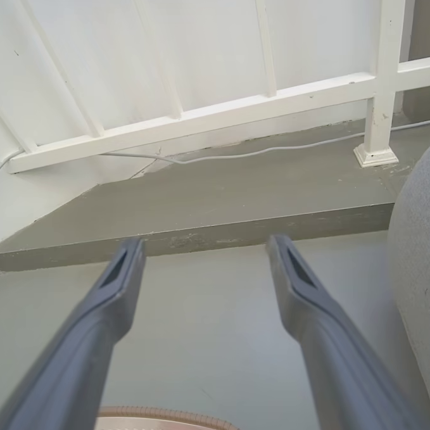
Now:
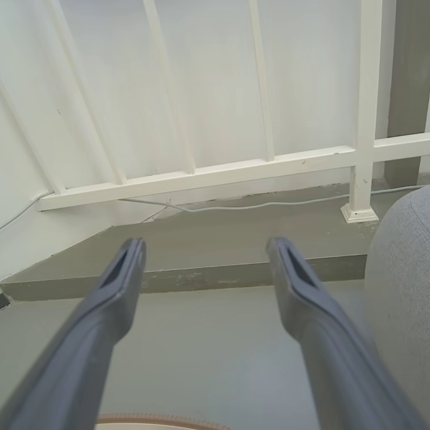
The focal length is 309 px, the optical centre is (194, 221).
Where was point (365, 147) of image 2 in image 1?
[387, 73]
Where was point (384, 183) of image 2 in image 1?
[403, 117]
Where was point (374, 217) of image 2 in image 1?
[393, 159]
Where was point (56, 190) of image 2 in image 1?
[27, 149]
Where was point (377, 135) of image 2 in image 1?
[401, 57]
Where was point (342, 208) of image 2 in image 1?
[356, 150]
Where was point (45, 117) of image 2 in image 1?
[1, 61]
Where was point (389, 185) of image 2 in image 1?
[409, 120]
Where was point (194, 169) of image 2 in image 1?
[182, 113]
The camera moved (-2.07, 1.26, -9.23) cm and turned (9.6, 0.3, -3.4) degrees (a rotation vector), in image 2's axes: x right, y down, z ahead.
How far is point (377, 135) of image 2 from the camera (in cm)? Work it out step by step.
Match in image 1: (401, 57)
Lens distortion: too large to triangulate
Estimated depth ≈ 89.4 cm
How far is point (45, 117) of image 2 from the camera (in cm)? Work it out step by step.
Match in image 1: (1, 61)
Lens distortion: too large to triangulate
Estimated depth ≈ 82.9 cm
